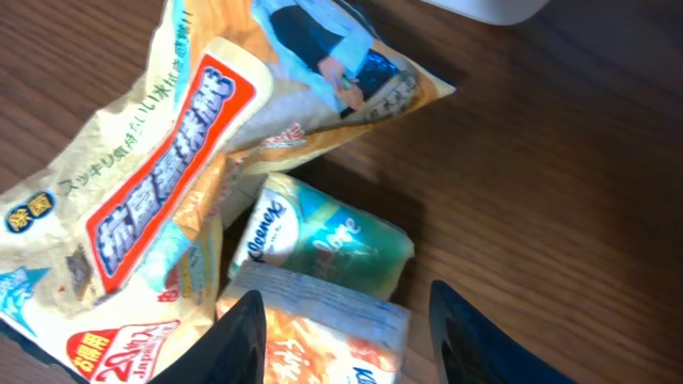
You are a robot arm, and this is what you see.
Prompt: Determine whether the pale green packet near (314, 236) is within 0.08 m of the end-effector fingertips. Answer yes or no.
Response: Yes

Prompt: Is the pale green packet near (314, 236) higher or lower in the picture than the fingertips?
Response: Higher

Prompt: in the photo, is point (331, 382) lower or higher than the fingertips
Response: Lower

